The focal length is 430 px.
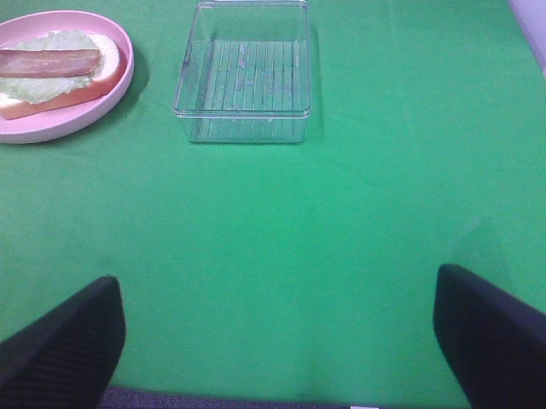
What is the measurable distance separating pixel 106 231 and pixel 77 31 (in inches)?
10.82

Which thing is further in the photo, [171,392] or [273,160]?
[273,160]

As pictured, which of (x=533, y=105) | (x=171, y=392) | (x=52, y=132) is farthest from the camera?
(x=533, y=105)

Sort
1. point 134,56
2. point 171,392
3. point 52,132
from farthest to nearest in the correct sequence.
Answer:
point 134,56
point 52,132
point 171,392

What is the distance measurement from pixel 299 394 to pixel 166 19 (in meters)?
0.48

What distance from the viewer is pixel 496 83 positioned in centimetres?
49.0

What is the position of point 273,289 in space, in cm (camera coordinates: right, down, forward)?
(0.0, 8.2, 35.0)

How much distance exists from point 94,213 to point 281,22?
31.7 centimetres

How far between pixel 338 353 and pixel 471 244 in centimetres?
15.1

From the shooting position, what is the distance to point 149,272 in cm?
36.0

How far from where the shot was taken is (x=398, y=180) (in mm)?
412

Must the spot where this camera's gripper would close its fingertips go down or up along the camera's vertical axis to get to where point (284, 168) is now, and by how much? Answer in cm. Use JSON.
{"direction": "up", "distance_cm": 5.3}

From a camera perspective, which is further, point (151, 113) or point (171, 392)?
point (151, 113)

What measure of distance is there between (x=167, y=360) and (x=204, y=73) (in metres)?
0.32

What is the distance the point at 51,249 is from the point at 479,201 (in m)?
0.39

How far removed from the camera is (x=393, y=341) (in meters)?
0.33

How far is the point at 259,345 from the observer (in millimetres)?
325

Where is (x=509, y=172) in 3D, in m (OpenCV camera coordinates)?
(0.228, -0.016, 0.415)

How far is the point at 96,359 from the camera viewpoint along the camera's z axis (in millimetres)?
104

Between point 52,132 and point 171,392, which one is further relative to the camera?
point 52,132

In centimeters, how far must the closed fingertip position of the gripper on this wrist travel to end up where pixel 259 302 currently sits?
23.1

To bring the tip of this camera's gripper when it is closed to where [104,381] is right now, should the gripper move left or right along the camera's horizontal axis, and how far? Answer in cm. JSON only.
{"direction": "left", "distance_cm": 4.2}

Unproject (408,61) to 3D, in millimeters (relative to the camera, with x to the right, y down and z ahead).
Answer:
(161, -153, 514)

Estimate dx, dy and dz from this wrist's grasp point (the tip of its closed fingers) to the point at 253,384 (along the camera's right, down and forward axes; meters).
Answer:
(-0.014, 0.110, 0.189)

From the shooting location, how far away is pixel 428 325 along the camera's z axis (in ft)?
1.09

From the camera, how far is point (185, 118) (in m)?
0.41

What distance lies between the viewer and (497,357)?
91 mm
